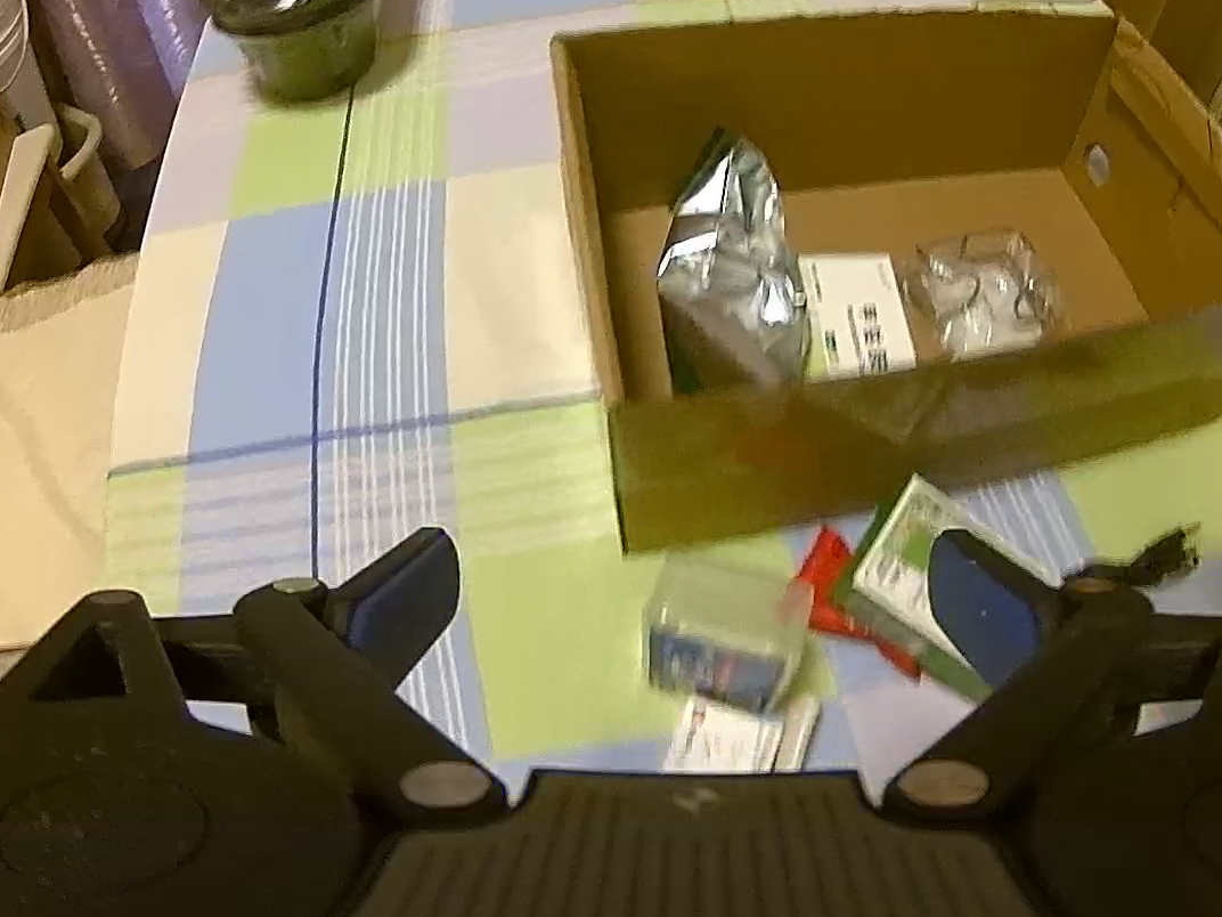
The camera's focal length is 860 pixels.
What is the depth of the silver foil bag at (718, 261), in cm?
38.6
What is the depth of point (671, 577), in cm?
29.0
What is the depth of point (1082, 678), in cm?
7.4
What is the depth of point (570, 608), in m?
0.33
